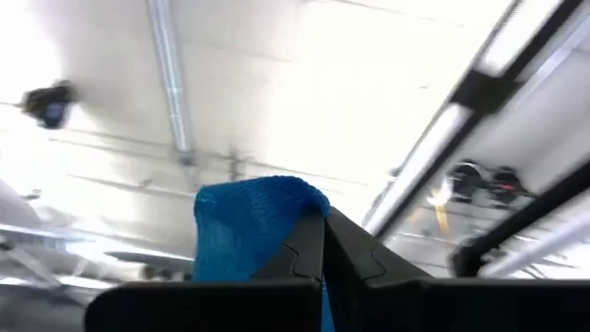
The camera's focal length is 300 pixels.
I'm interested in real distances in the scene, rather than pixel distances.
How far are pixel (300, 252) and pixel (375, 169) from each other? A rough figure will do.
2.4 metres
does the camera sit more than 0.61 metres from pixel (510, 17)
yes
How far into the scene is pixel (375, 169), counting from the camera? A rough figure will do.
2.4 metres
